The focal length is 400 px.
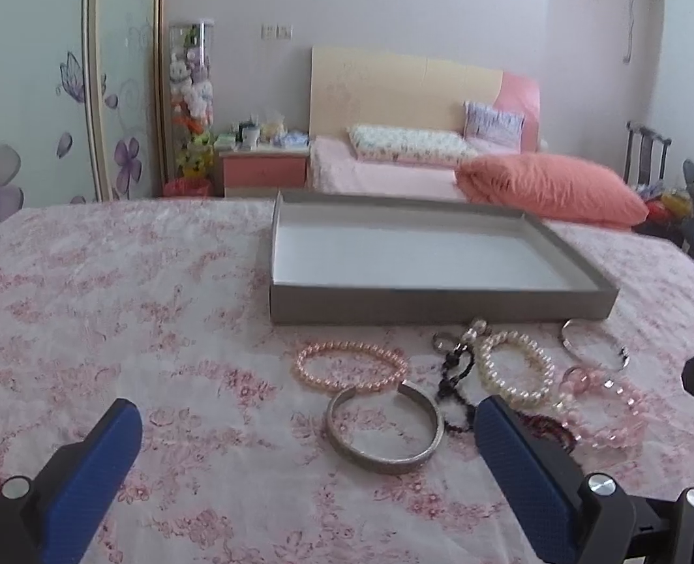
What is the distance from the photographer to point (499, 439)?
0.094 metres

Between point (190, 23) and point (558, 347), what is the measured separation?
2270mm

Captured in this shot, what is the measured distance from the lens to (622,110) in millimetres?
2387

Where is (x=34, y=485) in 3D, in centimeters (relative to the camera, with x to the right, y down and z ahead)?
(-6.2, 4.1, 5.4)

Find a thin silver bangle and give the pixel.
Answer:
(594, 347)

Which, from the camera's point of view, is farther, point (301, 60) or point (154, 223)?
point (301, 60)

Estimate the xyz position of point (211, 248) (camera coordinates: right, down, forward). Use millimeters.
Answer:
(-137, -35, 391)

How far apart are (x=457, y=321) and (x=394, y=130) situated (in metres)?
2.061

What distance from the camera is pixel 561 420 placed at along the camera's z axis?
0.231m

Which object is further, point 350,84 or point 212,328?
point 350,84

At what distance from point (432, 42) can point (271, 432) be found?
8.132 ft

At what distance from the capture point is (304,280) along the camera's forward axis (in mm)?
350

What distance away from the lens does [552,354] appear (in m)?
0.291

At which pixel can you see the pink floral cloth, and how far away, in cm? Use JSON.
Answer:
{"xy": [117, 355], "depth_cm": 24.3}

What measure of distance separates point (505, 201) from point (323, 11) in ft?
5.107

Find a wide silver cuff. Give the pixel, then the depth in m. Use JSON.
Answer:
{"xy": [385, 431], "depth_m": 0.218}

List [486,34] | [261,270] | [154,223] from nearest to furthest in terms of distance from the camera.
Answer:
[261,270] → [154,223] → [486,34]

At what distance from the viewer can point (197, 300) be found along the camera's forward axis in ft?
1.020

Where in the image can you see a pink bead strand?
[606, 407]

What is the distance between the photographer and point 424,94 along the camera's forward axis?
2169 millimetres

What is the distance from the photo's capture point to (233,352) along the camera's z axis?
0.263 meters

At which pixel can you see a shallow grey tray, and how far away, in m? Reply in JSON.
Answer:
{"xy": [436, 306], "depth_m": 0.301}

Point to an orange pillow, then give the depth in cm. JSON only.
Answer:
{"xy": [554, 189], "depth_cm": 125.8}
